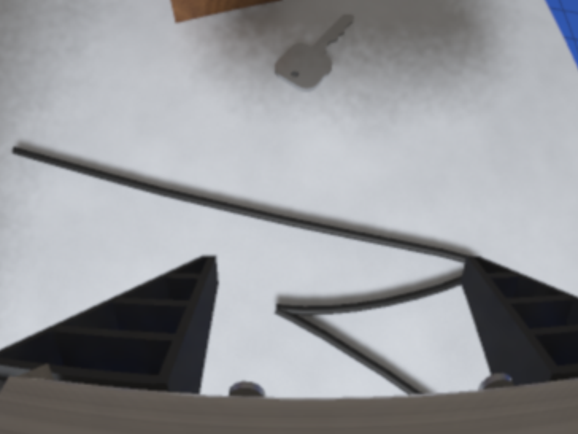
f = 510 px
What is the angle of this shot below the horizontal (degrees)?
Around 69 deg.

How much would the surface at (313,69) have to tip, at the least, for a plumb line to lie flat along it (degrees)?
Around 90 deg.

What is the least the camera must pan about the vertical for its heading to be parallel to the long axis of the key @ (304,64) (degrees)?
Around 33 deg.

